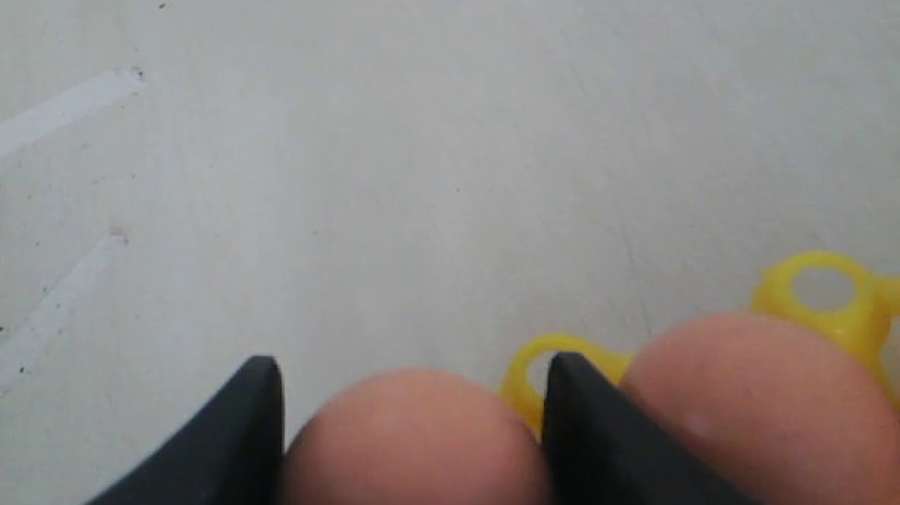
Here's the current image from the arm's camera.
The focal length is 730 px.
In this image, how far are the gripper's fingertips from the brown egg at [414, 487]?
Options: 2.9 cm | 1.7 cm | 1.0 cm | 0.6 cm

2.9 cm

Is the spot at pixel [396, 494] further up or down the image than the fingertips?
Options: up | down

down

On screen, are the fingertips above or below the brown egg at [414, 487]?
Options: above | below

above

